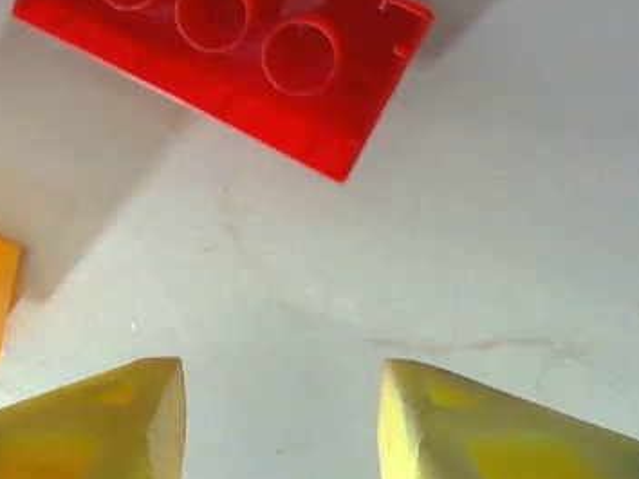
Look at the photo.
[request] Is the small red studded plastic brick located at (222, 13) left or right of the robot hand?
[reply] Left.
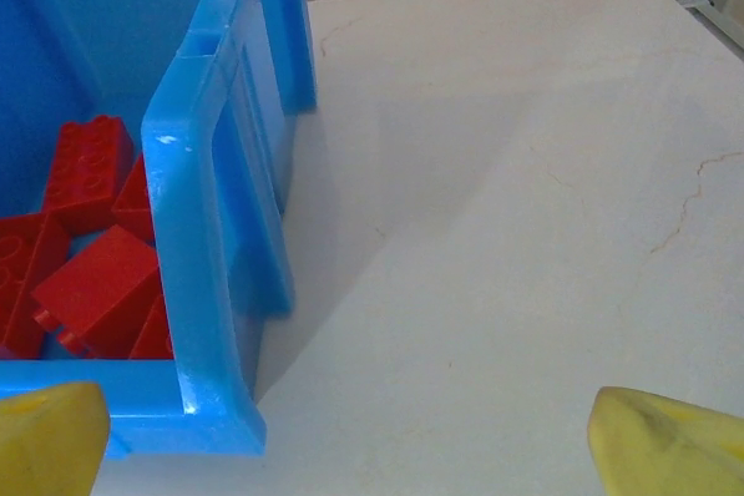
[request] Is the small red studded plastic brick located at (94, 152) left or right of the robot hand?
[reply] Left.
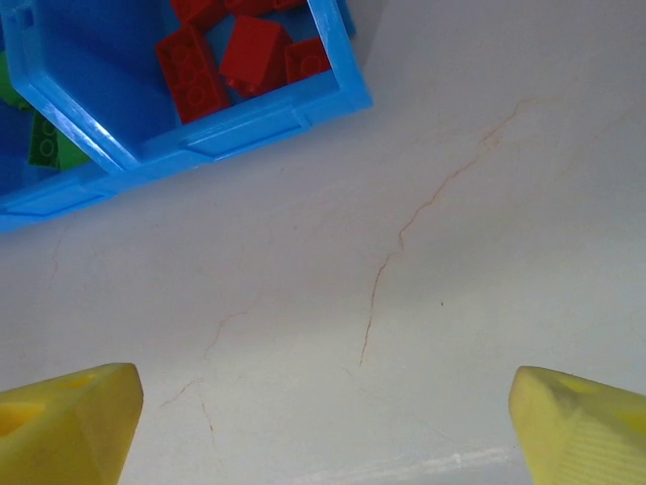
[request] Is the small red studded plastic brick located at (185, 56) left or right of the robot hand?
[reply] Left.
